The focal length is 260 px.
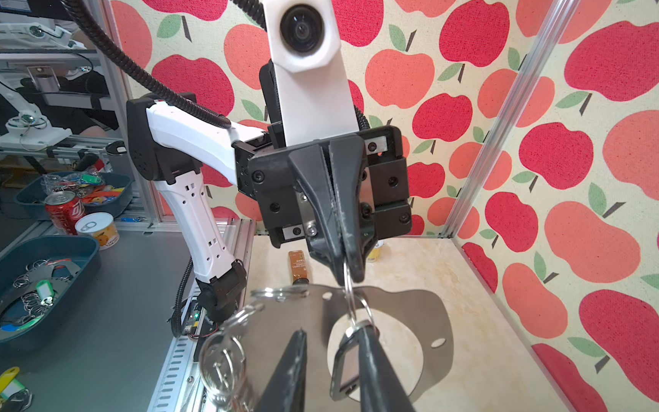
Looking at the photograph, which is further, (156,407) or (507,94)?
(507,94)

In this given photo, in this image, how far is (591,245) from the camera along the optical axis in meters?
0.564

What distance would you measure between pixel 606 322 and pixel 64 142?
70.22 inches

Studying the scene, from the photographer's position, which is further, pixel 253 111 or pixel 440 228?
pixel 440 228

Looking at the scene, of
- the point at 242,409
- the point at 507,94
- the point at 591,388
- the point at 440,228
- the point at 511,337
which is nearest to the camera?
the point at 242,409

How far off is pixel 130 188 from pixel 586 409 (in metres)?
1.328

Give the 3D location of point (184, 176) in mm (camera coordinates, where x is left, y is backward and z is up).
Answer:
(240, -425, 47)

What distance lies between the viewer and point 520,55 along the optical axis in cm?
67.5

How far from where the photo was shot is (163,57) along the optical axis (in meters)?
0.586

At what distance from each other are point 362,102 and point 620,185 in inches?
22.89

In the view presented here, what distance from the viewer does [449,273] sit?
0.815 m

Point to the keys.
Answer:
(345, 368)

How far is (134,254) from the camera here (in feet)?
2.288

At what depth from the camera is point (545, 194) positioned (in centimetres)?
66.1

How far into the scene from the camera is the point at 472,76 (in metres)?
0.691

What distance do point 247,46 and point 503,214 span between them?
83.6cm

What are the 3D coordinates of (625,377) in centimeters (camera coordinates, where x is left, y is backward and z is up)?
(-57.6, -50.6, -31.3)

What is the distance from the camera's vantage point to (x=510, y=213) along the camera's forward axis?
761 millimetres
